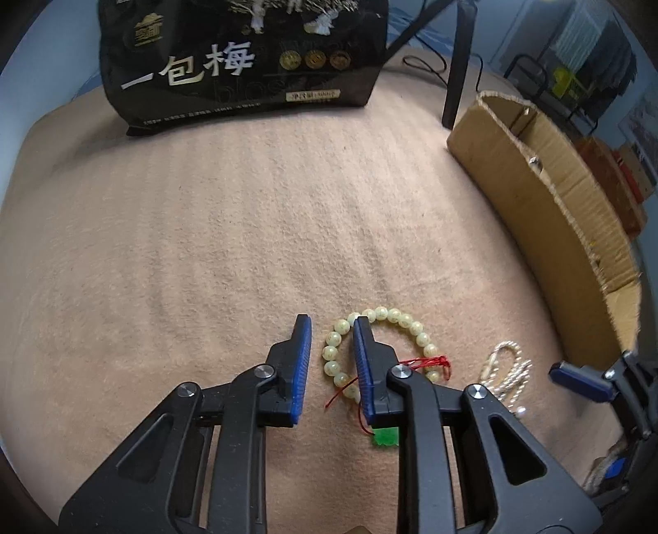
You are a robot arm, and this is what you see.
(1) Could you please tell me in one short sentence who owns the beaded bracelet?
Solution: The photo can't show who owns the bracelet.
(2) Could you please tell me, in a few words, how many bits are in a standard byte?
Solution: Eight bits.
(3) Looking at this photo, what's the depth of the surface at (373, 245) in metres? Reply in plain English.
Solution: Along the camera's viewing axis, the surface at (373, 245) is 0.151 m out.
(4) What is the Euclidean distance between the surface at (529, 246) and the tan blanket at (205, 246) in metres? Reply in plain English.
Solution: The surface at (529, 246) and the tan blanket at (205, 246) sit about 0.232 m from each other.
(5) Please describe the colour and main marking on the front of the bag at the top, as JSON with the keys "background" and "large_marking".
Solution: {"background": "black", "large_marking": "white Chinese characters"}
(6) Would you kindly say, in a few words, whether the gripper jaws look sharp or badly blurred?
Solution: Fairly sharp, not badly blurred.
